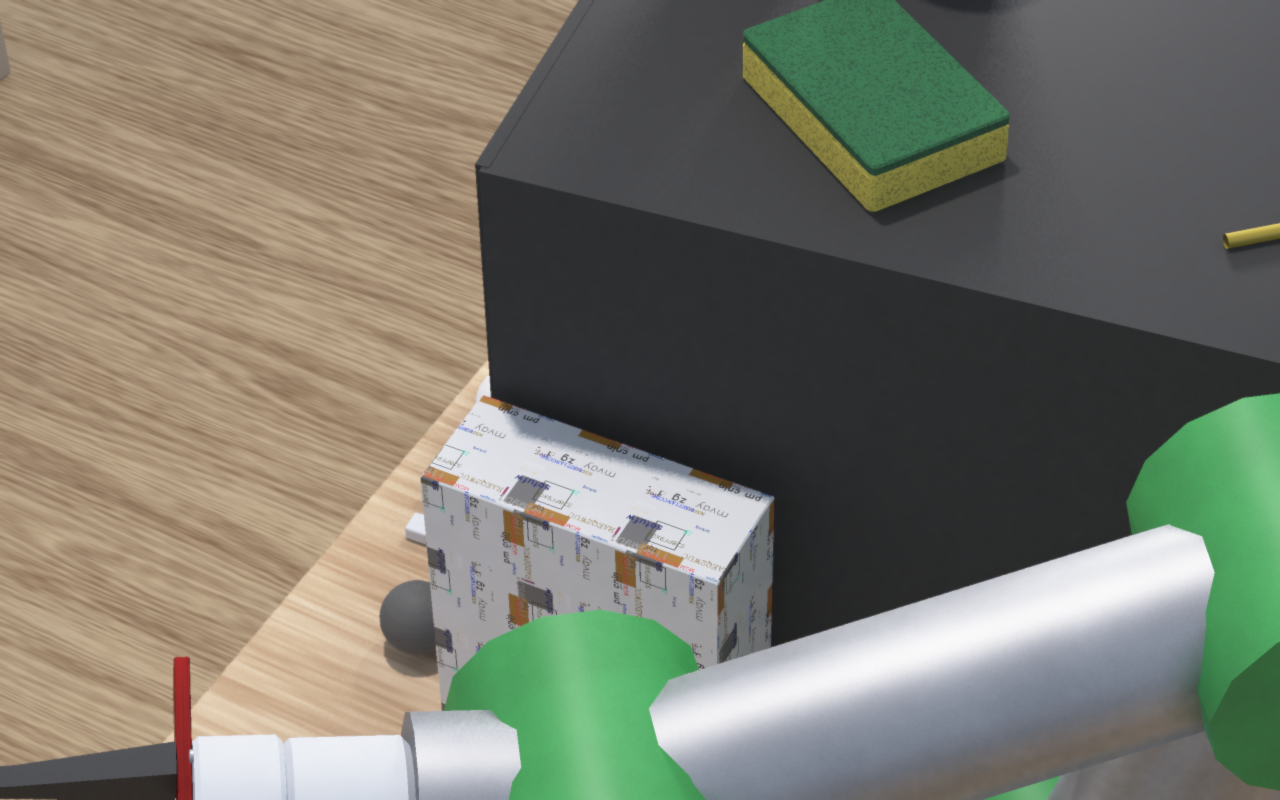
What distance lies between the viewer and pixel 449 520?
1487 mm

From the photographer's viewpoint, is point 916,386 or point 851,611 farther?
point 851,611

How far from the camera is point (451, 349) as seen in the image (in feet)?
9.954

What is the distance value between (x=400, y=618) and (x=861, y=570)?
10.48 inches

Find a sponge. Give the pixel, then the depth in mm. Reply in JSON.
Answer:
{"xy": [875, 98], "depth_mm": 1409}

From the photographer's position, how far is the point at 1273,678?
3.622 ft

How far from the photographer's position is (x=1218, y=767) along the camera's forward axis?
117.0 cm

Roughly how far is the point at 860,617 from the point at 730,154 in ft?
0.835

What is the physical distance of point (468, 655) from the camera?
5.097ft

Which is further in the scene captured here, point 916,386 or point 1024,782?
point 916,386

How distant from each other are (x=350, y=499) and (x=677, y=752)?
1785 mm

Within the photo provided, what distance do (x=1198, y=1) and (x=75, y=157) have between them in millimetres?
1946

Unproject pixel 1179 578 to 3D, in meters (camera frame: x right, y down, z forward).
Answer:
(0.196, 0.065, 1.129)

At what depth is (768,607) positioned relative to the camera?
151.3 cm

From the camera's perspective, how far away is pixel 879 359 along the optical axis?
4.623 ft

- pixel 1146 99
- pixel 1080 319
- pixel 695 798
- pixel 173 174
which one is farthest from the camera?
pixel 173 174

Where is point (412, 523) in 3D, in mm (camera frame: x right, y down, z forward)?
(-126, 68, 1718)

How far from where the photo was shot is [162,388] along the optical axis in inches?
118.16
